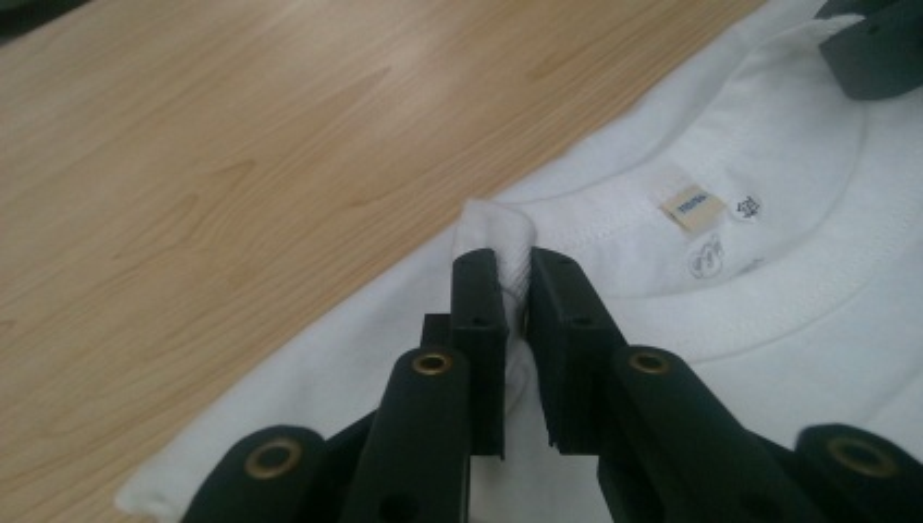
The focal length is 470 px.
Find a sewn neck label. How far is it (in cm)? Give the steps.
Location: (693, 208)
Edge pixels: (679, 193), (710, 224)
Size in the image = √((710 − 679)² + (224 − 193)²) = 44 px
True size ≈ 1.2 cm
Distance = focal length × true size / size in the image = 470 × 1.2 / 44 = 12.8 cm
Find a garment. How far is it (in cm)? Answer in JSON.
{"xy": [773, 290], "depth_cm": 11.5}
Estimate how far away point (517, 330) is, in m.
0.104
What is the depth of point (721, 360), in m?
0.107
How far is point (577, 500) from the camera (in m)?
0.096
